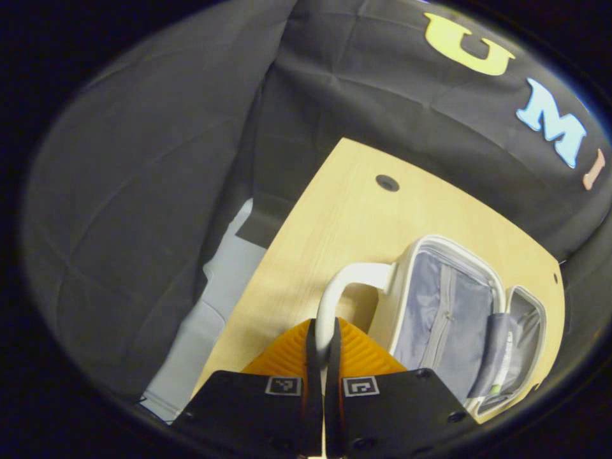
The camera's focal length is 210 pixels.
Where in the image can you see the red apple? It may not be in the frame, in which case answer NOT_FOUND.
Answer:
NOT_FOUND
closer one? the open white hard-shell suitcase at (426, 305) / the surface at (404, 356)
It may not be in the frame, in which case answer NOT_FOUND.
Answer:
The surface at (404, 356)
